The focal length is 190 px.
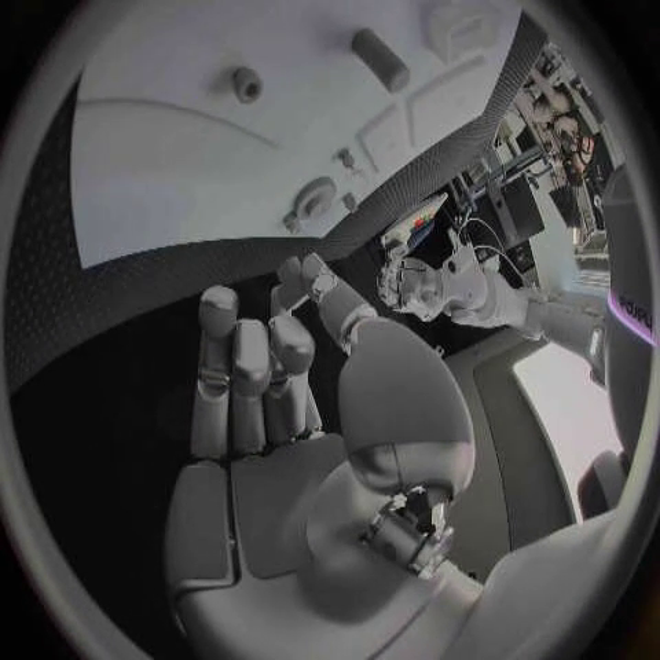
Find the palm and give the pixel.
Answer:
[268, 455]

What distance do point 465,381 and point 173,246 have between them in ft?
10.279

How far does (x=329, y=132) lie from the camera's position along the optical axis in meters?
0.134

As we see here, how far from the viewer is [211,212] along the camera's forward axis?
14.0 cm

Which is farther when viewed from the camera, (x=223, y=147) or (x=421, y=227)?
(x=421, y=227)

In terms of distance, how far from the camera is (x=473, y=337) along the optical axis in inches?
102.12

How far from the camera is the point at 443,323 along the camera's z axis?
2.700m

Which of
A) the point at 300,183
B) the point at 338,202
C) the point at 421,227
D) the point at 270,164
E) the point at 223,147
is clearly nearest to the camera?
the point at 223,147

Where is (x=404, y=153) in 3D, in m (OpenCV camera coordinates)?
(0.124, -0.219, 0.220)

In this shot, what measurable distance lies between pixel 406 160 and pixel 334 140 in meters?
0.182

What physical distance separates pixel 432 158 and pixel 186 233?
44.8cm

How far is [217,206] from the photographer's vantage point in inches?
5.53

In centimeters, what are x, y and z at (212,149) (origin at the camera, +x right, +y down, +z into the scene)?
(-7.7, -9.9, 8.8)

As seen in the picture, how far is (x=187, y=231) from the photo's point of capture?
137mm

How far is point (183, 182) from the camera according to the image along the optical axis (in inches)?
3.67

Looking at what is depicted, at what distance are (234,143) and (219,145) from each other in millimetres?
11

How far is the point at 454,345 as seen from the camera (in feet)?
8.959

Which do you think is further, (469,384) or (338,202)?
(469,384)
